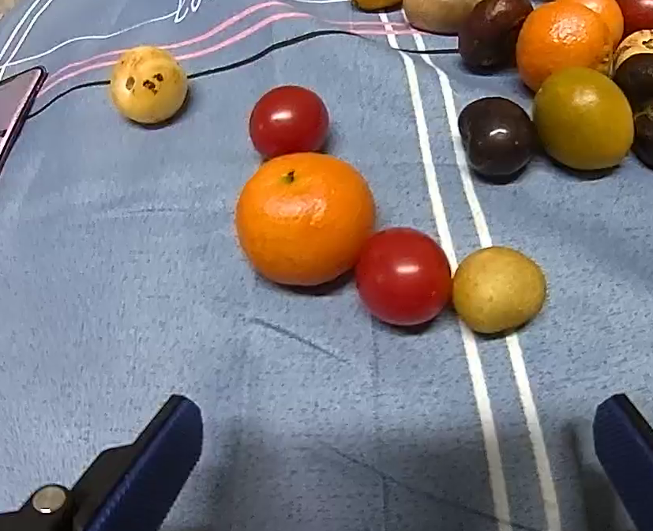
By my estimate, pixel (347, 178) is 0.146 m from the camera.
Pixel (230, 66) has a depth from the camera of 0.238 m.
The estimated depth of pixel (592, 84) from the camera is 0.148 m.
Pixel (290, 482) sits 0.127 m from the camera.
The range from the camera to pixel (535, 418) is 0.124 m.
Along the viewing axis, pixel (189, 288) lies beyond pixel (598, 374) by 0.040 m.
